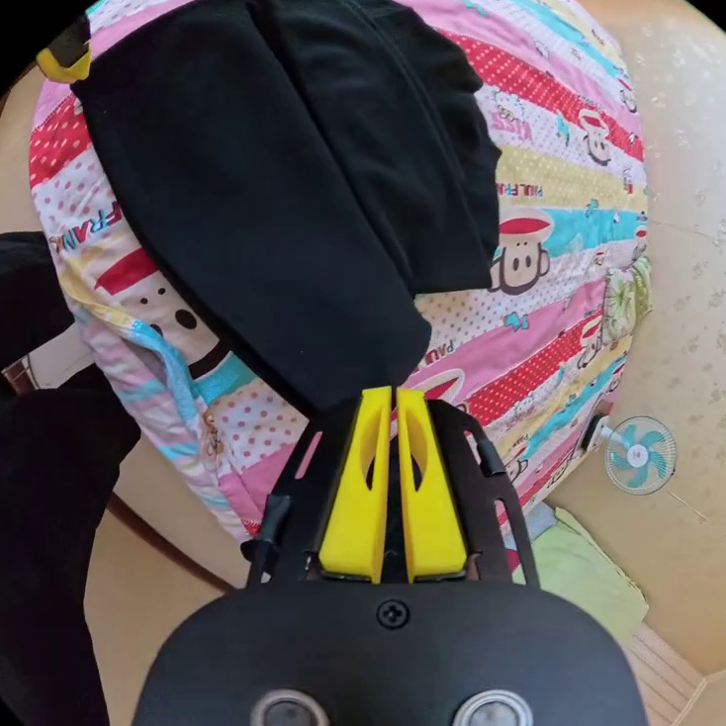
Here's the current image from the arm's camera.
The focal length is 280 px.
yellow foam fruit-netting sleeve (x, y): Not in frame.
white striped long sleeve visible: No.
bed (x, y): (549, 243)
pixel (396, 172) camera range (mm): 255
